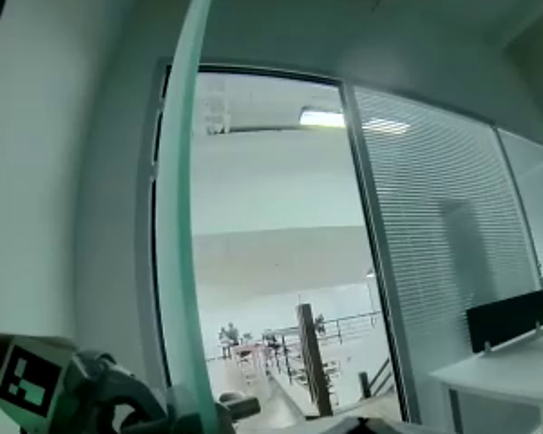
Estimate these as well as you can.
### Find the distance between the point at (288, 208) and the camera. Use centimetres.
326.2 centimetres.

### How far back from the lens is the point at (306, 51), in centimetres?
152.4 centimetres.

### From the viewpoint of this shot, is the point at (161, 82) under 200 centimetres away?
Yes.

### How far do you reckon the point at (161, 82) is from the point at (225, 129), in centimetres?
208.9 centimetres.

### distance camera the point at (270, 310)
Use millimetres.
3201 millimetres.

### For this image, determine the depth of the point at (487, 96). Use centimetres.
176.3 centimetres.

